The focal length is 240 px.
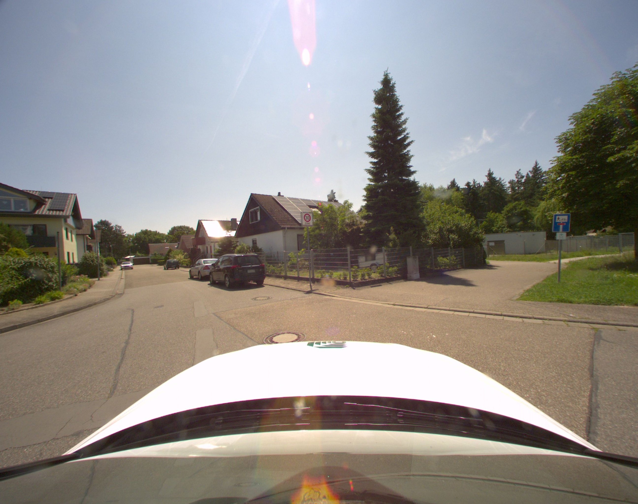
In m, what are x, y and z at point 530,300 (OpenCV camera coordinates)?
(5.56, 1.31, 6.42)

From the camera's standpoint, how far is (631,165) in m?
10.4

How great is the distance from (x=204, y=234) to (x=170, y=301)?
32513 mm

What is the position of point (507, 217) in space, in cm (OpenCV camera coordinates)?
(4053, -727, 5266)

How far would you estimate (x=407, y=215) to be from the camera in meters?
15.6

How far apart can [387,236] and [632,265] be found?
36.1ft

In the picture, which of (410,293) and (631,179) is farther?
(631,179)

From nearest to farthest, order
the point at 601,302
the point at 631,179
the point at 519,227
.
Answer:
the point at 601,302 → the point at 631,179 → the point at 519,227

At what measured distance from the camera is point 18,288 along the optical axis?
335 inches

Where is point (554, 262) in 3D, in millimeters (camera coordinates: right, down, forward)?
(20367, 1057, 20996)

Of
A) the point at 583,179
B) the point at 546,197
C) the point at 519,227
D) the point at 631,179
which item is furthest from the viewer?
the point at 519,227

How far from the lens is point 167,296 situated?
394 inches

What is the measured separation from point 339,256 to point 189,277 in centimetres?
1211

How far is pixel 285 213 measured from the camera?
70.8 feet

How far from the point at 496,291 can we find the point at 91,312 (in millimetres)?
13113

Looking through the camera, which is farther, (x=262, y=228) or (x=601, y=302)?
(x=262, y=228)

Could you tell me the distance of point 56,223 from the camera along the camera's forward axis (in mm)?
24976

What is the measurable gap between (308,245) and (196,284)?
8.63 meters

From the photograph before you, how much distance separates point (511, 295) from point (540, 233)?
48805 mm

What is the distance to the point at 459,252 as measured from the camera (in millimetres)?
19636

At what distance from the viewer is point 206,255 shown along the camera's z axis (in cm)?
3785

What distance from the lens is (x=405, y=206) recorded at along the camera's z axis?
1606 centimetres

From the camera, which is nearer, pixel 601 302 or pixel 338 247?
pixel 601 302
